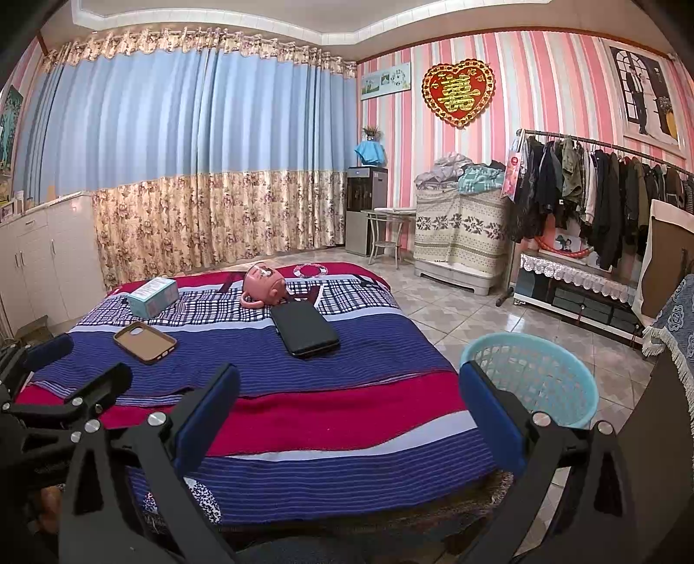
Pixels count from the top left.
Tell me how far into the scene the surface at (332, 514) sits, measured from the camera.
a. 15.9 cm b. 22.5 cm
a
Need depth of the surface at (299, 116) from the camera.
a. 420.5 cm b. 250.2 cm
b
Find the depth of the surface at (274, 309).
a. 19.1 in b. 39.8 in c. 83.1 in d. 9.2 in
a
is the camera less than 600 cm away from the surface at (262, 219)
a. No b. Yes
b
